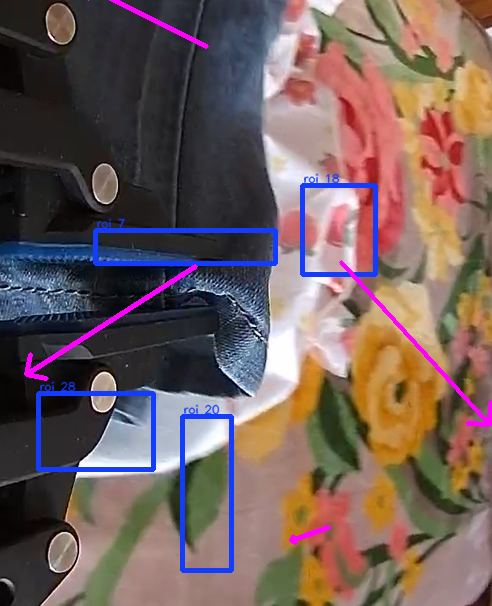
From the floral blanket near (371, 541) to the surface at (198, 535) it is 34.7 centimetres.
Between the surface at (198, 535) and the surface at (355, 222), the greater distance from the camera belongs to the surface at (355, 222).
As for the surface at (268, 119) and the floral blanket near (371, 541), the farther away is the floral blanket near (371, 541).
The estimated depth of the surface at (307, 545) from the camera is 65.3 centimetres.
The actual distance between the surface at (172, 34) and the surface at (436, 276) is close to 84.8 centimetres.
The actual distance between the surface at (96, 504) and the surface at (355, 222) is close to 55.0 centimetres.
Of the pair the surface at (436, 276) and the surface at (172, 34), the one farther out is the surface at (436, 276).
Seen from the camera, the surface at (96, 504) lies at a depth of 46.4 centimetres.
